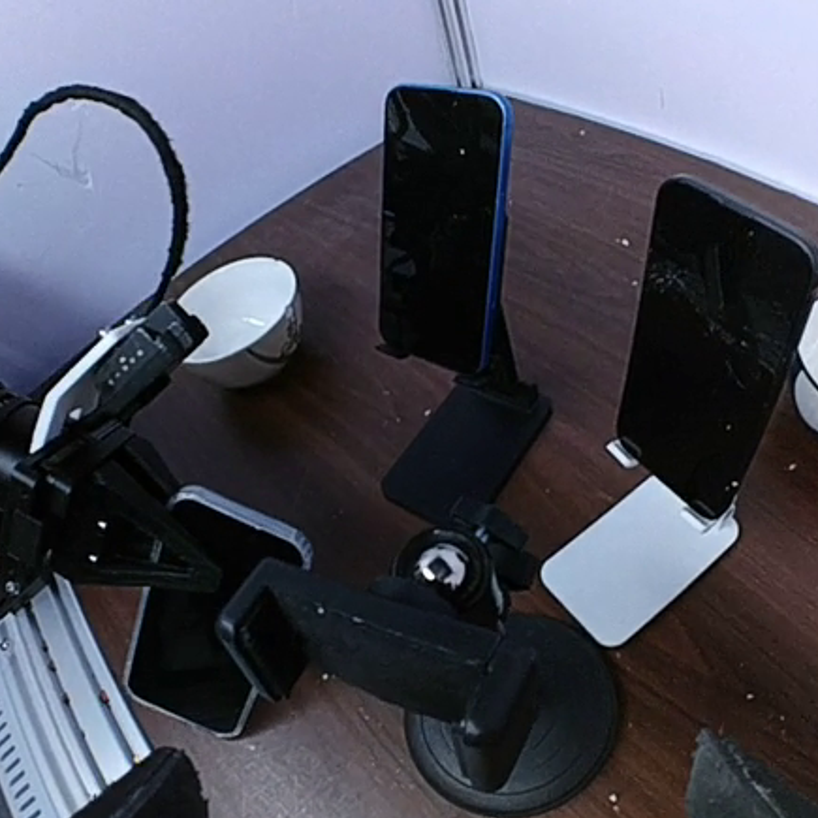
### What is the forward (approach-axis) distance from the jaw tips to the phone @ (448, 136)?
around 24.9 centimeters

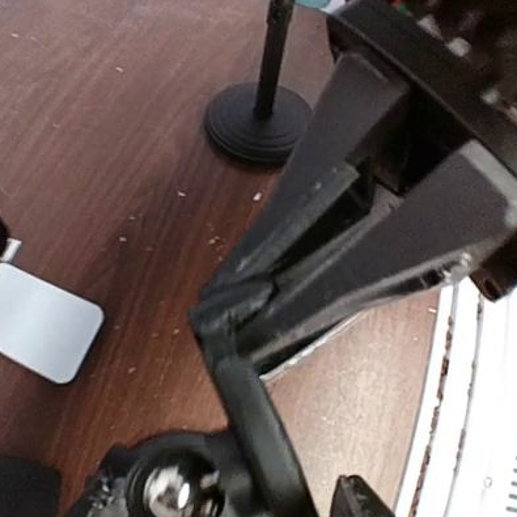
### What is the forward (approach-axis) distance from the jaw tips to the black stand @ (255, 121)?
around 37.5 centimeters

